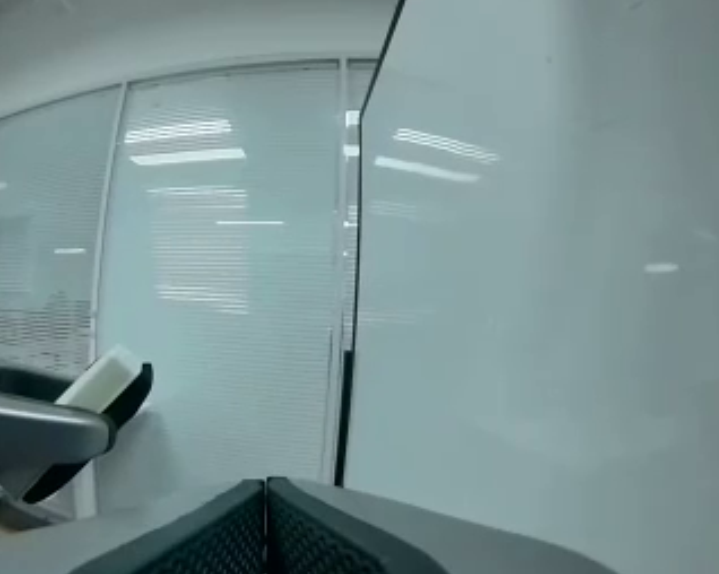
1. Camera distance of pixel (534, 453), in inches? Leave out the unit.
7.7
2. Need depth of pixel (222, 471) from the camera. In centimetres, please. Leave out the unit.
124.4
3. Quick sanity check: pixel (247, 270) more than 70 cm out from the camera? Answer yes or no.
yes
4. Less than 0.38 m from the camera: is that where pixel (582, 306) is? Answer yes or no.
yes
